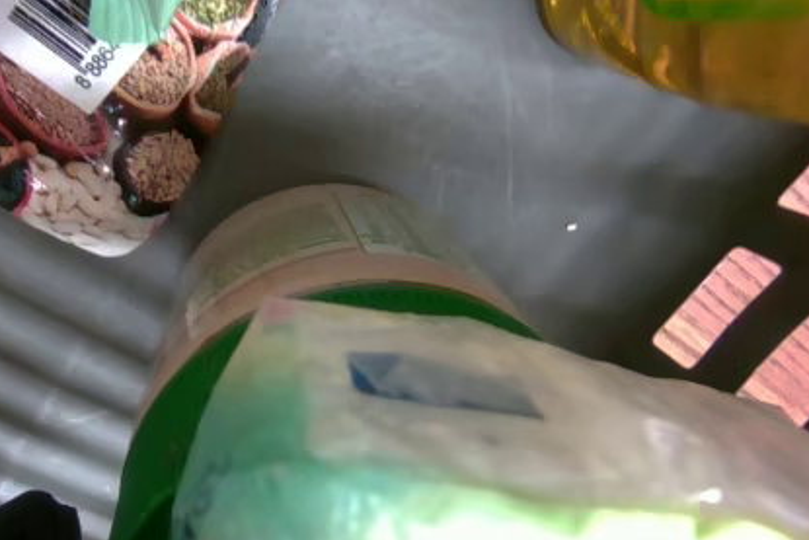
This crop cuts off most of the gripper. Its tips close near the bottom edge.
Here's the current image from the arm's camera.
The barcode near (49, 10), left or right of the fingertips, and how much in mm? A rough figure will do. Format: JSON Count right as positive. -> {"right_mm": -40}
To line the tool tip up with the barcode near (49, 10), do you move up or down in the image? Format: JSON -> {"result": "up"}
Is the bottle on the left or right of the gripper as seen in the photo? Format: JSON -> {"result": "right"}
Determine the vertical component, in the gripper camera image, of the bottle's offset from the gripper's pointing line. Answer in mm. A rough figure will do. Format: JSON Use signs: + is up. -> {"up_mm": 68}
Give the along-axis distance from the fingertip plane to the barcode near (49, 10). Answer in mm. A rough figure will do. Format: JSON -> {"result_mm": 31}
